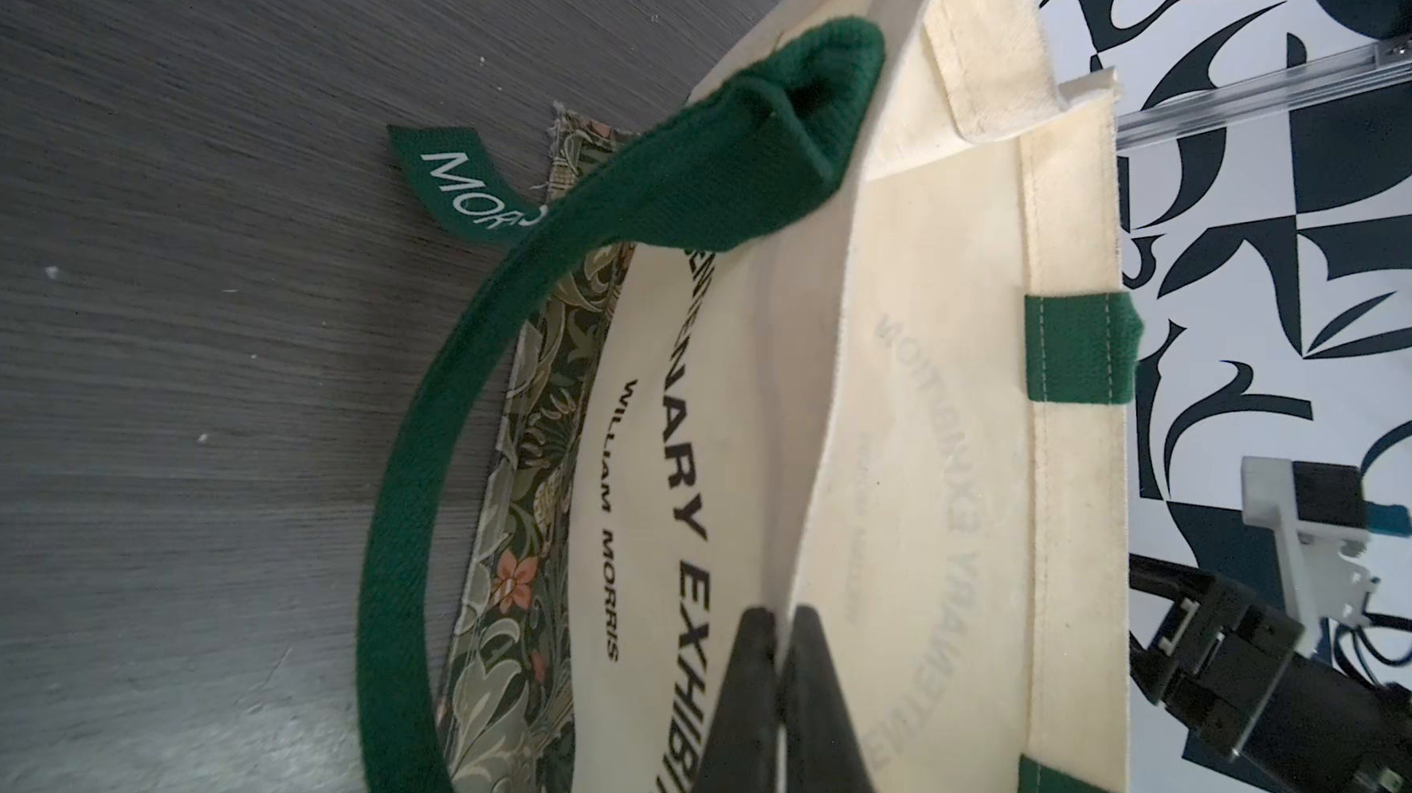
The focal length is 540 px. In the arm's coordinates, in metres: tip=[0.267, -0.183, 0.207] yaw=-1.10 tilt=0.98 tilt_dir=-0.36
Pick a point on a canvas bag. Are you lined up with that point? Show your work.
Canvas bag: at (933, 304)
Where the gripper would land if it went straight down: (701, 625)
Error right in the picture ≈ 0.128 m
Error up in the picture ≈ 0.080 m
Picture right, in the arm's axes = (cos(yaw), sin(yaw)) = (cos(-1.10), sin(-1.10)) = (0.454, -0.891)
Picture up, in the arm's axes = (-sin(yaw), cos(yaw)) = (0.891, 0.454)
Move = error right × picture right + error up × picture up = 0.128 × (0.454, -0.891) + 0.080 × (0.891, 0.454) = (0.129, -0.078) m
New position = tip + move = (0.267, -0.183) + (0.129, -0.078) = (0.396, -0.261) m
Distance to move = √(0.129² + (-0.078)²) = 0.151 m
Lined up (within 0.02 m)? 0.151 ≥ 0.02, so no
